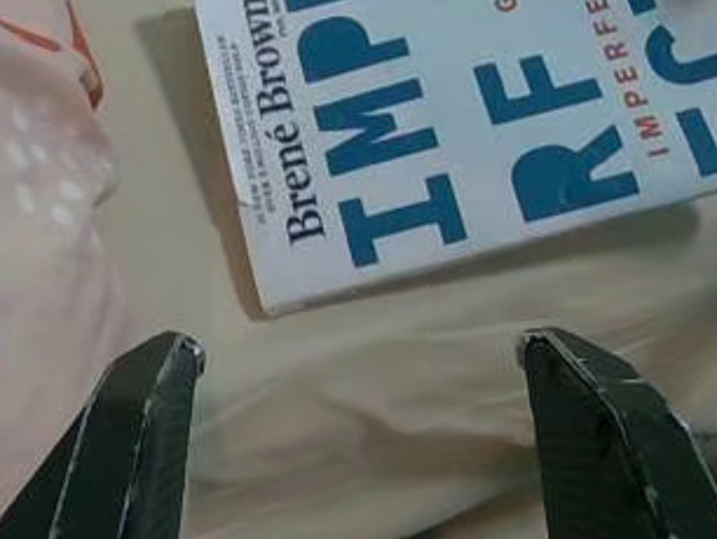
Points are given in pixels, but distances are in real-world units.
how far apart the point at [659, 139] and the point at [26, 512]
297 mm
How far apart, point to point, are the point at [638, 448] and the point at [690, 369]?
395 mm
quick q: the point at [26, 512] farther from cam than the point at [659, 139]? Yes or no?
no
